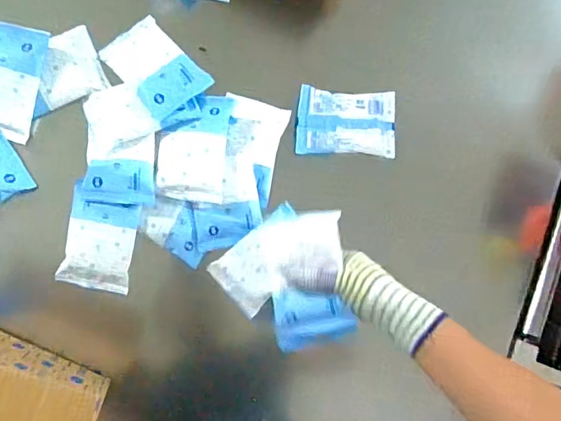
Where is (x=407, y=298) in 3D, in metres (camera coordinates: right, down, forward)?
(0.118, 0.084, 0.438)

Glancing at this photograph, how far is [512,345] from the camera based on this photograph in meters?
0.675

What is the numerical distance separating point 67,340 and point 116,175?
395mm

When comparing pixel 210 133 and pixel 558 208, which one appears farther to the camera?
pixel 558 208

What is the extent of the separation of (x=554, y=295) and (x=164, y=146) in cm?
61.9

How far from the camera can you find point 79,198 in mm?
527

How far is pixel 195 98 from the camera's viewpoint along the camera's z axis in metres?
0.560

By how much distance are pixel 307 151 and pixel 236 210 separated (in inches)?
5.12

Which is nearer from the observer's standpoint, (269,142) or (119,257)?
(119,257)

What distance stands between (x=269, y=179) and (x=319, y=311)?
0.200m

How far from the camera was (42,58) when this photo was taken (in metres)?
0.533

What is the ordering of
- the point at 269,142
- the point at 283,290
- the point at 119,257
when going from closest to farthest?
the point at 283,290
the point at 119,257
the point at 269,142

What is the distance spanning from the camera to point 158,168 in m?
0.543

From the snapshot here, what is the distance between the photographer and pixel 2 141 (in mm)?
531

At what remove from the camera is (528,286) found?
681 mm

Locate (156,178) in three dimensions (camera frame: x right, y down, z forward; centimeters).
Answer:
(-15.3, -3.9, 53.8)

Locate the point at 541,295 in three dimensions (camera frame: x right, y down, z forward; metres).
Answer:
(0.377, 0.127, 0.695)

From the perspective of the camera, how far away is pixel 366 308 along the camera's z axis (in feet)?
1.465

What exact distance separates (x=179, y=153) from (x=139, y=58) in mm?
137

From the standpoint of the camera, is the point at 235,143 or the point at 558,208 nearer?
the point at 235,143

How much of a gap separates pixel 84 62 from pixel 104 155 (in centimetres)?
12.5

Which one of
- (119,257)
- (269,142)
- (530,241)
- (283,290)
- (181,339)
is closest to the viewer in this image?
(283,290)

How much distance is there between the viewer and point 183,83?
55.3cm
